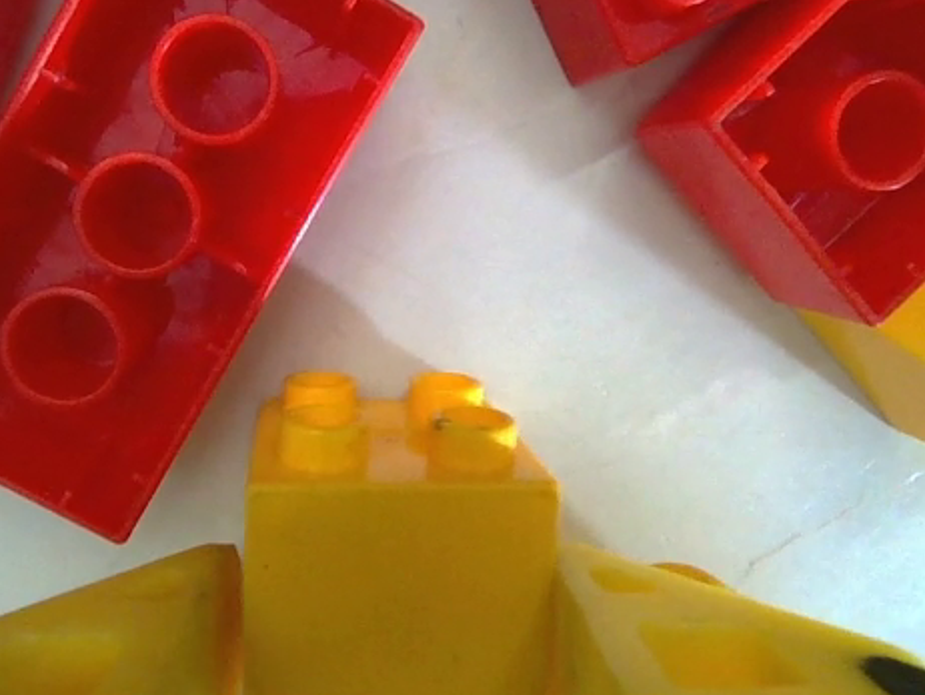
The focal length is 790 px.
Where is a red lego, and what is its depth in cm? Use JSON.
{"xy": [215, 67], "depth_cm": 8.6}
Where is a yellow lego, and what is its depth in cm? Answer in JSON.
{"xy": [405, 513], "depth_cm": 7.8}
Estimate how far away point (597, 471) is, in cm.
11.3
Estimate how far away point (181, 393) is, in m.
0.084
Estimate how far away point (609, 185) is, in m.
0.107
